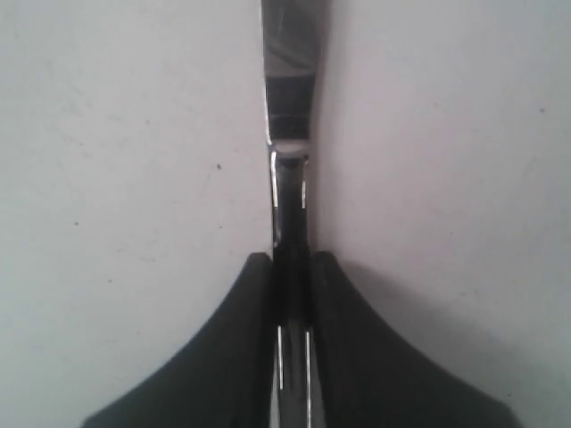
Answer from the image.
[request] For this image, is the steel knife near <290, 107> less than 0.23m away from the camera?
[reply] yes
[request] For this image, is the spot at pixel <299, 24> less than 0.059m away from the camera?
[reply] no
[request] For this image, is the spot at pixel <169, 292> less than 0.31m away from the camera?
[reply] yes
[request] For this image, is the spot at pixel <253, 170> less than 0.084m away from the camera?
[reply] no
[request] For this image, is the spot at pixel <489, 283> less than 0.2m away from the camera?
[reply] yes
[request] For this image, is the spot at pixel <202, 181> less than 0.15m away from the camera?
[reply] yes
